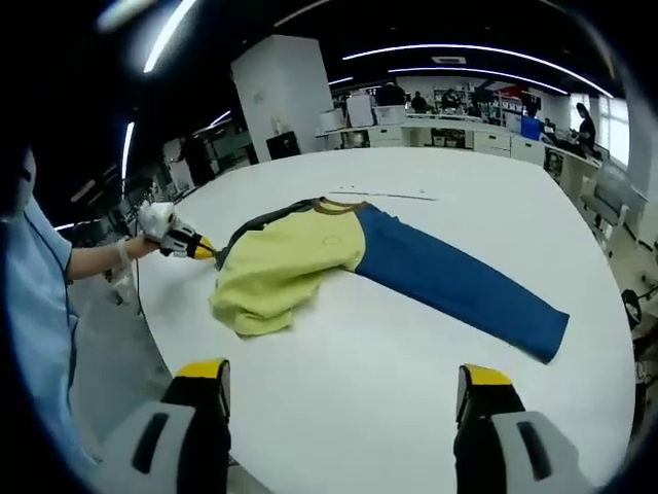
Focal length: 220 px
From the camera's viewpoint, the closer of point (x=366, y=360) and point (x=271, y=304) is point (x=366, y=360).
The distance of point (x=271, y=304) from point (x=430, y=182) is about 20.0 in.
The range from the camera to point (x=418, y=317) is 9.2 in.
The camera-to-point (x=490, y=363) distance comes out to 6.5 in.
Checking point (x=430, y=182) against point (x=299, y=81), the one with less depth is point (x=430, y=182).
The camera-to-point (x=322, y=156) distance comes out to 41.5 in.
